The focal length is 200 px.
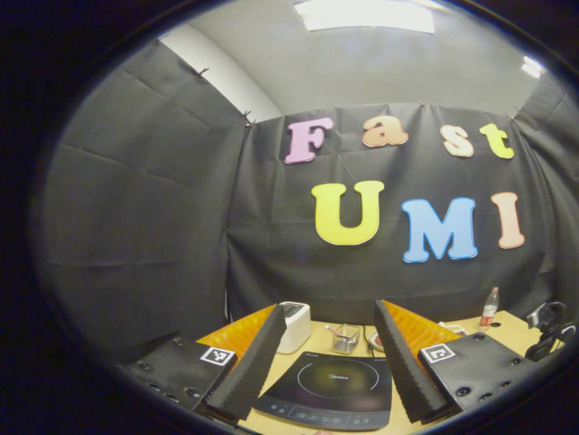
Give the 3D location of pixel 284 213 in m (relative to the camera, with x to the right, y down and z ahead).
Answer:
(-0.028, -0.023, 1.002)

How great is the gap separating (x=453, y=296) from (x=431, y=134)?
95.9cm

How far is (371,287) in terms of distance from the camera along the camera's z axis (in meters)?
0.759

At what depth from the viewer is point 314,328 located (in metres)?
0.755

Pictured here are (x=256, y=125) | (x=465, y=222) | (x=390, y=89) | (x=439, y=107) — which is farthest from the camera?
(x=390, y=89)

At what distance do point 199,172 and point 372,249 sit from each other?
39.17 inches

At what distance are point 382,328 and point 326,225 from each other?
0.802 meters

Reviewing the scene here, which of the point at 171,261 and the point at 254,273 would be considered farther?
the point at 254,273

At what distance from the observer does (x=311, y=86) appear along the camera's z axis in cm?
191.8

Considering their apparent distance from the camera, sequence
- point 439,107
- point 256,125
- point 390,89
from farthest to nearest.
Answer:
1. point 390,89
2. point 256,125
3. point 439,107

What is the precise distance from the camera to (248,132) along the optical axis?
4.274ft

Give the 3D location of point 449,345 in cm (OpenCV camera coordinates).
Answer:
(7.3, 7.3, 4.8)

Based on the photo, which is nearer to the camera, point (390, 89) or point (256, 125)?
point (256, 125)

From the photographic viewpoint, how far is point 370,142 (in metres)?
0.895

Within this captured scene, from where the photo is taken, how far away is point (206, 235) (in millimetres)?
964

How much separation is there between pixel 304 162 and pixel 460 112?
111.1cm

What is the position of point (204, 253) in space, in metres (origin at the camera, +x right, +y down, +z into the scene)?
(-0.452, 0.206, 0.931)

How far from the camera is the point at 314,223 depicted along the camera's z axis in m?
0.927

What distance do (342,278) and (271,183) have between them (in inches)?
26.95

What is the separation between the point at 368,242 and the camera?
2.638 ft

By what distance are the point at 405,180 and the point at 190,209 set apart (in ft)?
3.532

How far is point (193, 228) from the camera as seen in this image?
0.903m

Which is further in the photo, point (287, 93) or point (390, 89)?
point (287, 93)
